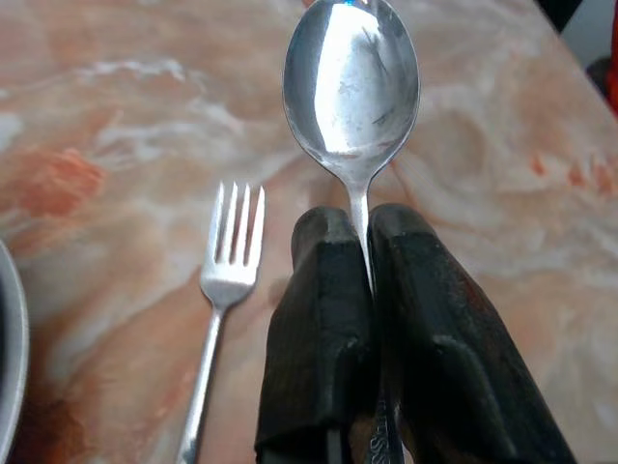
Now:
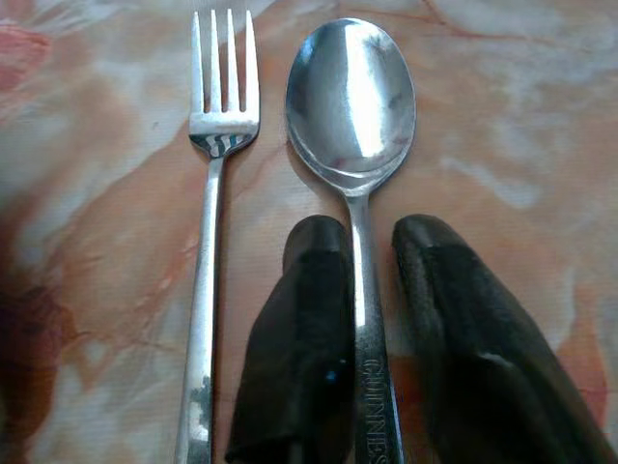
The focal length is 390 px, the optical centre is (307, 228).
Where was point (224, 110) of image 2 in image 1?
[231, 262]
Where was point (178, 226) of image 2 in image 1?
[179, 361]
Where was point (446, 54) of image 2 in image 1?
hidden
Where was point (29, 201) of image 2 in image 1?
[64, 321]
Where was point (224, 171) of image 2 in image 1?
[223, 318]
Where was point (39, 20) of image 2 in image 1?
[98, 153]
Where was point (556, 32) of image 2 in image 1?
[499, 229]
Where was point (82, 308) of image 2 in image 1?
[92, 425]
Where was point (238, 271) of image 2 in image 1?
[220, 409]
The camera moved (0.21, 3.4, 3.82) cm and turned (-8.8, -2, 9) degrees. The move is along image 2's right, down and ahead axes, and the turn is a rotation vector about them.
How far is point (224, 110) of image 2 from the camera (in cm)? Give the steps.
In image 1: (231, 262)
Lens distortion: small
Corrected for the turn = (231, 262) rotated by (8.8, 2, -9) degrees = (247, 212)
Disparity in y = 212 - 110 = 102 px
Pixels from centre = 212 - 228 = -16 px
Depth = (focal length · move down - pixels from centre · move ahead) / disparity = (390 · 3.4 - (-16) · 3.82) / 102 = (1326 - (-61.12)) / 102 = 1387.12 / 102 = 13.6 cm
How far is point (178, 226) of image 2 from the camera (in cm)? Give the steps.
In image 1: (179, 361)
Lens distortion: small
Corrected for the turn = (179, 361) rotated by (8.8, 2, -9) degrees = (215, 312)
Disparity in y = 312 - 226 = 86 px
Pixels from centre = 312 - 228 = 84 px
Depth = (focal length · move down - pixels from centre · move ahead) / disparity = (390 · 3.4 - 84 · 3.82) / 86 = (1326 - 320.88) / 86 = 1005.12 / 86 = 11.7 cm
